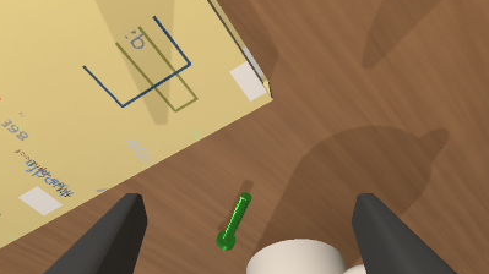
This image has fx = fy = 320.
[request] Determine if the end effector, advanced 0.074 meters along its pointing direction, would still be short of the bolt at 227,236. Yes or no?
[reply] no
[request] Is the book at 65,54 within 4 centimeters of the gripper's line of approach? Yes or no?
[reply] no
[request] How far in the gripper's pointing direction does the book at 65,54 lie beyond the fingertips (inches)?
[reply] The book at 65,54: 1.1 inches.
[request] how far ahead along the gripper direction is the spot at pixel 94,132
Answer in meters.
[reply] Around 0.029 meters forward.
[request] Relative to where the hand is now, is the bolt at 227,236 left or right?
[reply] The bolt at 227,236? left.
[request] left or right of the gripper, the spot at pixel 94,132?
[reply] Easy: left.
